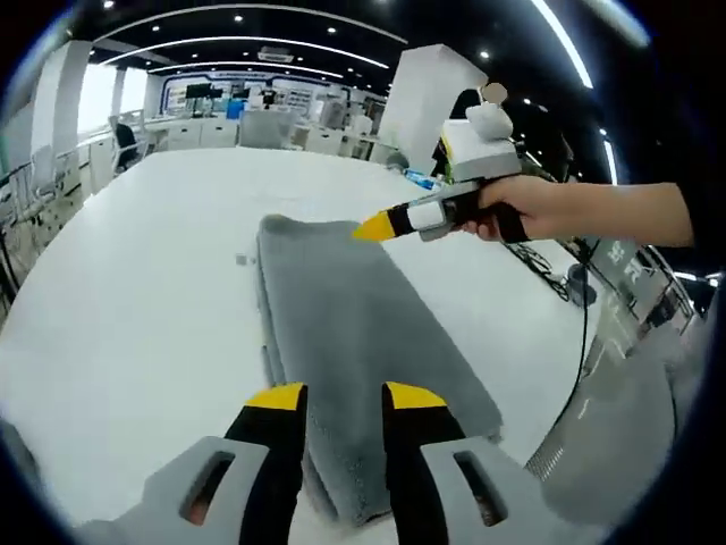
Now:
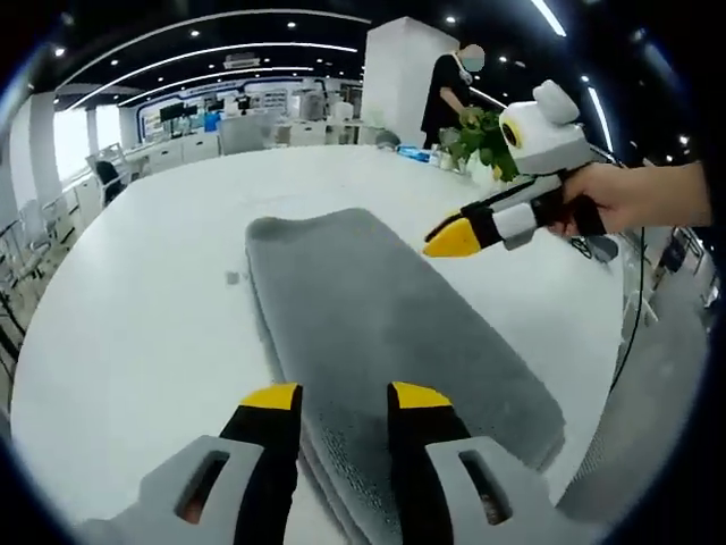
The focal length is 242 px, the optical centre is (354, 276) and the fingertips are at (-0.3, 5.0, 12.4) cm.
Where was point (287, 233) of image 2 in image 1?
[296, 231]
